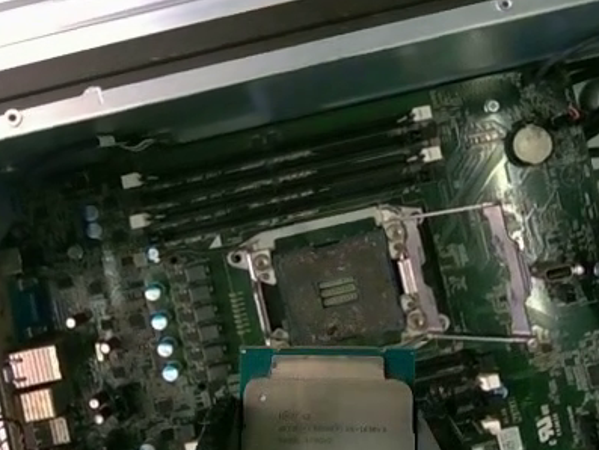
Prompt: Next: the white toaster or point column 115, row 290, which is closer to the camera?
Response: no white toaster visible

